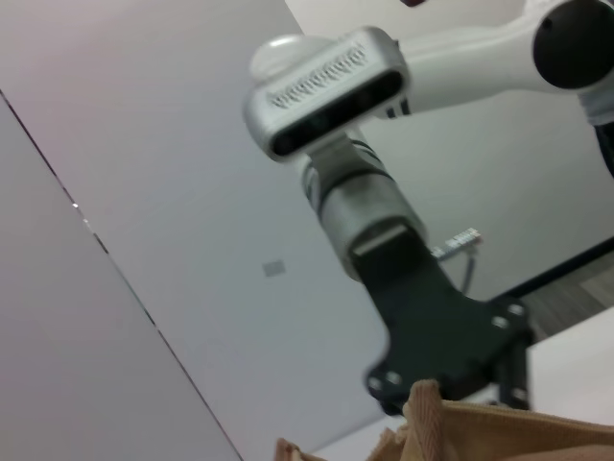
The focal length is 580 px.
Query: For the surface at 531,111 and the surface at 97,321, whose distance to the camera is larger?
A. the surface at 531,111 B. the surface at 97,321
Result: A.
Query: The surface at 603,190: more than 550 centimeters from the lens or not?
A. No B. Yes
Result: A.
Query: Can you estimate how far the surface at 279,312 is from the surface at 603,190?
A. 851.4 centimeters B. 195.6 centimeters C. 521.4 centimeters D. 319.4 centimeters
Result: B.
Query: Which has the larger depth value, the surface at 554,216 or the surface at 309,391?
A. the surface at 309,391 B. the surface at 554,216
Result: B.
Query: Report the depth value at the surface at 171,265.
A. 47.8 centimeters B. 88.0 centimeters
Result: B.
